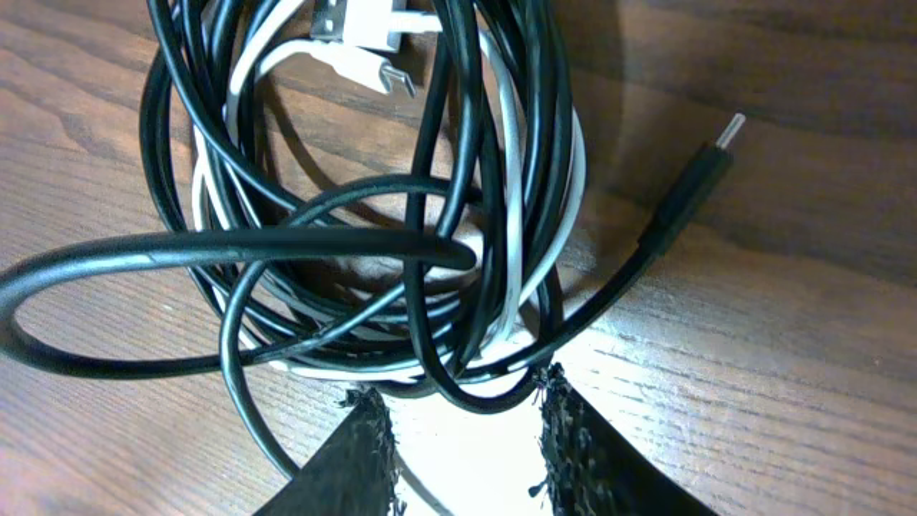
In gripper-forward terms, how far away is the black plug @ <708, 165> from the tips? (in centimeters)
about 2.7 centimeters
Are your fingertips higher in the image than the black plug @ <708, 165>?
no
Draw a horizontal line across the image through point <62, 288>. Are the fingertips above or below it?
below
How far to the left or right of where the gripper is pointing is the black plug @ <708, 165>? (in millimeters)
54 millimeters to the right
